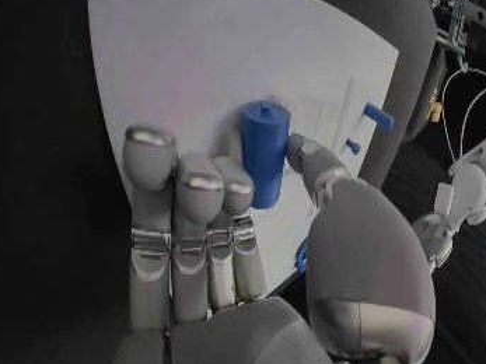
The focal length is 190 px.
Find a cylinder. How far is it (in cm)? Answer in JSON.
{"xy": [262, 150], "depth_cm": 11.5}
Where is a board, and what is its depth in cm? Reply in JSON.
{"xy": [202, 39], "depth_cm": 8.5}
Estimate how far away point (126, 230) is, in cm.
11.2
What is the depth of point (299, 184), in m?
0.21
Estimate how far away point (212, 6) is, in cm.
7.9
